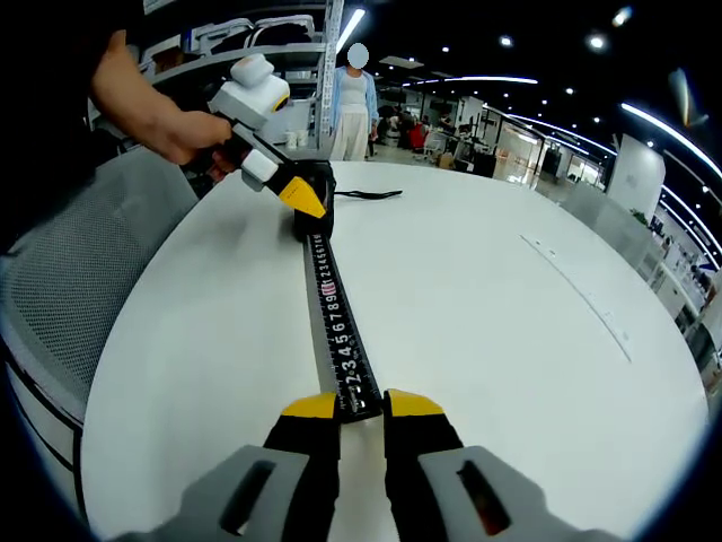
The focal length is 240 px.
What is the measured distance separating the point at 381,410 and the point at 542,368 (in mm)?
155

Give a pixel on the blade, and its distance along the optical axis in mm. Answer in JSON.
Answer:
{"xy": [337, 329], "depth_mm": 164}

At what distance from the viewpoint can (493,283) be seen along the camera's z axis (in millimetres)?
246

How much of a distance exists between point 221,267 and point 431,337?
220 mm

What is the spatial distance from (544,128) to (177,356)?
6.79 metres

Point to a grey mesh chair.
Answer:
(69, 293)

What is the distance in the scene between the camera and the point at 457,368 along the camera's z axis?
0.16 meters

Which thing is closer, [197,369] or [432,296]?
[197,369]

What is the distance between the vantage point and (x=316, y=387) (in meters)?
0.14

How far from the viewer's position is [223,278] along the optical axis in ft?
0.69

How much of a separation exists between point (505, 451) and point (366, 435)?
9.7cm

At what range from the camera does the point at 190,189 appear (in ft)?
1.15

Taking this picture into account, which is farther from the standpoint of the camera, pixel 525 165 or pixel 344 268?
pixel 525 165

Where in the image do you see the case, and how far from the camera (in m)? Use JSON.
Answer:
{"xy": [320, 227], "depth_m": 0.259}

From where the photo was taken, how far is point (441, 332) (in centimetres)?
18.7

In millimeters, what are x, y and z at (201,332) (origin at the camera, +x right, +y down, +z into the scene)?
(-134, 44, 158)

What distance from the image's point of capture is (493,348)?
0.18 meters

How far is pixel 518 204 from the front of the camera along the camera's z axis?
54.0 centimetres

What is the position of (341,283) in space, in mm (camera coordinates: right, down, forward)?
(-21, 4, 201)
